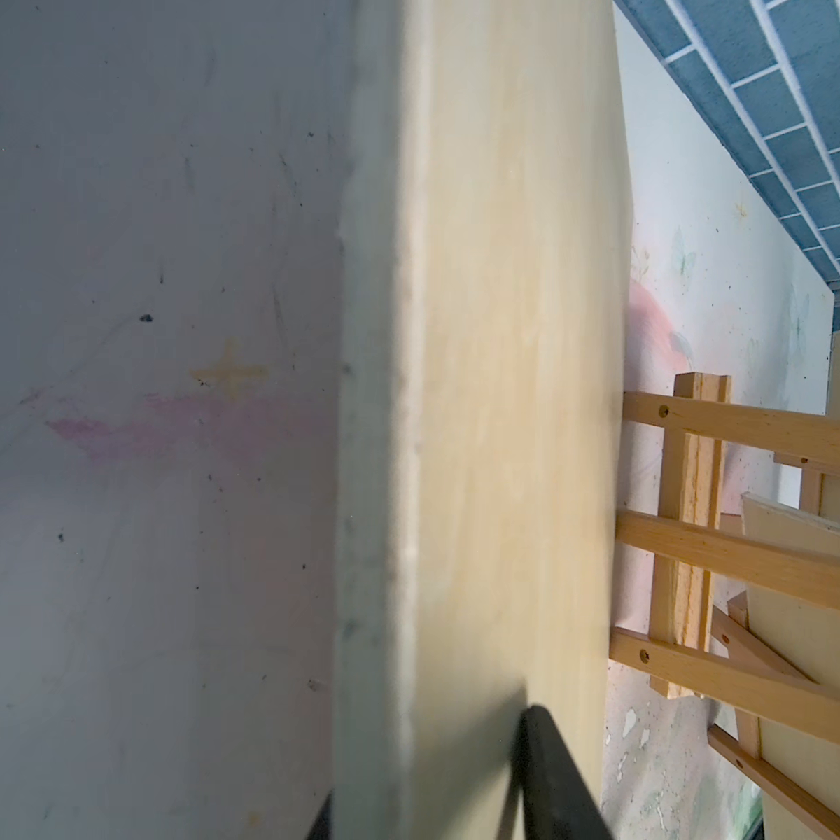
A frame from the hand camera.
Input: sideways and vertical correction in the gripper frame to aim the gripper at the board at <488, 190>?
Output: right: 0.5 centimeters, then up: 8.9 centimeters
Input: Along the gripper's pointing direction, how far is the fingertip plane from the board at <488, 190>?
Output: 0.7 centimeters
